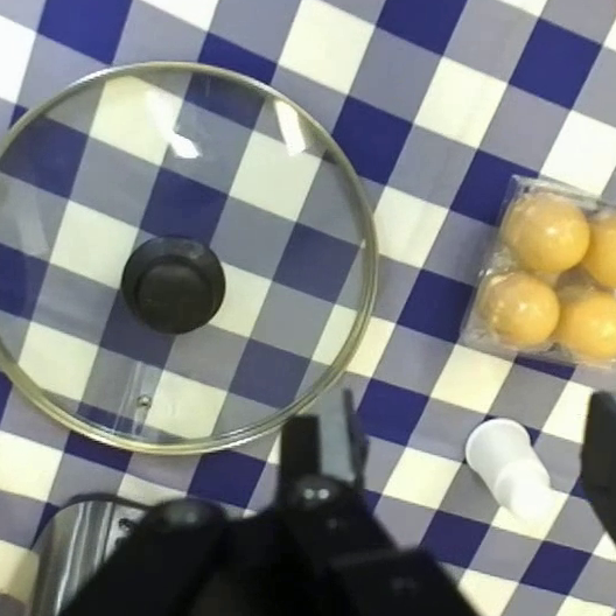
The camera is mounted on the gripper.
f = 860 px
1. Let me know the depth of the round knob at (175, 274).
Roughly 48.4 centimeters.
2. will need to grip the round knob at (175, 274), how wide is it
5.9 centimeters or so.
